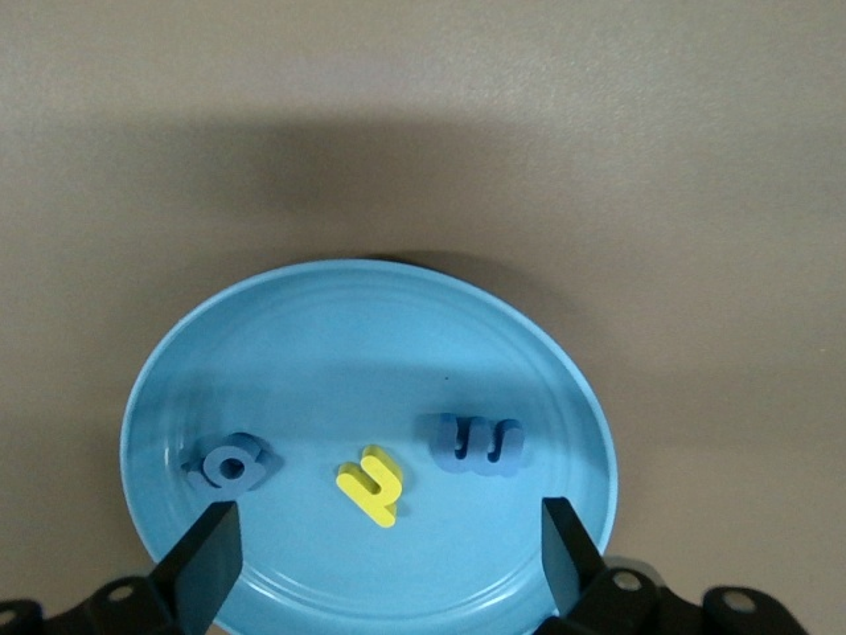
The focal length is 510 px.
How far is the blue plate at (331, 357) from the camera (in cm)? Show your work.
Actual span ≈ 18.8 cm
Edge pixels: (120, 447), (612, 447)
Apparent span = 612 - 120 = 492 px
Distance from the camera = focal length · actual span / apparent span = 510 · 18.8 / 492 = 19.5 cm
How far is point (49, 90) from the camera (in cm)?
18.1
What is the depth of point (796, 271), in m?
0.189
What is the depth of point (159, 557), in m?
0.217
